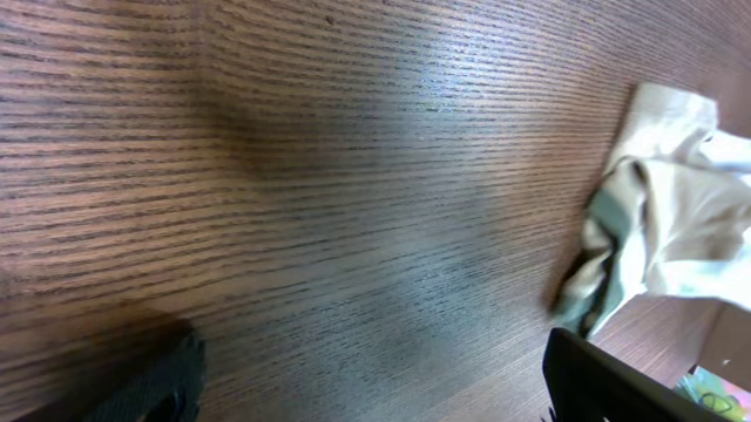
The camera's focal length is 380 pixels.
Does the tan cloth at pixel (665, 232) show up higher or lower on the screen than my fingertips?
higher
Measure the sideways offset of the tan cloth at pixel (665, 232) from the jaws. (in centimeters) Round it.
right: 15
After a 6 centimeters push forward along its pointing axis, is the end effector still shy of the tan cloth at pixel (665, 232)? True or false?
true
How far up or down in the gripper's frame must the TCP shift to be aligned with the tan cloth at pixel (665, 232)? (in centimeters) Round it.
down: 2
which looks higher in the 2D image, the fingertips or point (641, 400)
the fingertips
